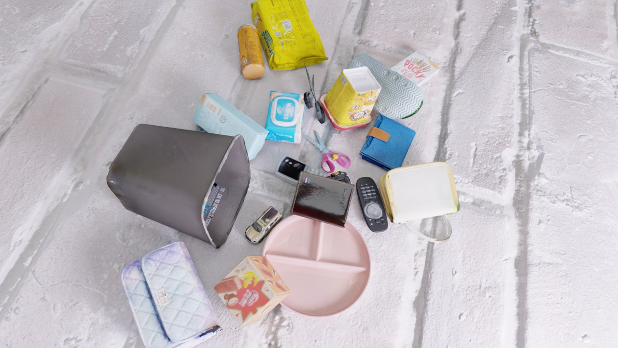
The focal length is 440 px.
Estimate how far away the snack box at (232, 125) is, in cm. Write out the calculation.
Endpoints: (199, 103), (262, 148)
True size ≈ 17.9 cm
Size in the image = √((262 - 199)² + (148 - 103)²) = 77 px
Distance from the camera = focal length × true size / size in the image = 440 × 17.9 / 77 = 102.3 cm
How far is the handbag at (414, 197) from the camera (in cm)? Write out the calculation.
Endpoints: (383, 202), (459, 202)
True size ≈ 17.1 cm
Size in the image = 459 - 383 = 76 px
Distance from the camera = focal length × true size / size in the image = 440 × 17.1 / 76 = 99.0 cm
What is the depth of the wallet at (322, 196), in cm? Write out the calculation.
Endpoints: (295, 192), (349, 206)
True size ≈ 12.0 cm
Size in the image = √((349 - 295)² + (206 - 192)²) = 56 px
Distance from the camera = focal length × true size / size in the image = 440 × 12.0 / 56 = 94.3 cm
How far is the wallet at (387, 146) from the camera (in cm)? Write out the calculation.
Endpoints: (397, 121), (377, 165)
True size ≈ 11.7 cm
Size in the image = √((397 - 377)² + (165 - 121)²) = 48 px
Distance from the camera = focal length × true size / size in the image = 440 × 11.7 / 48 = 107.2 cm
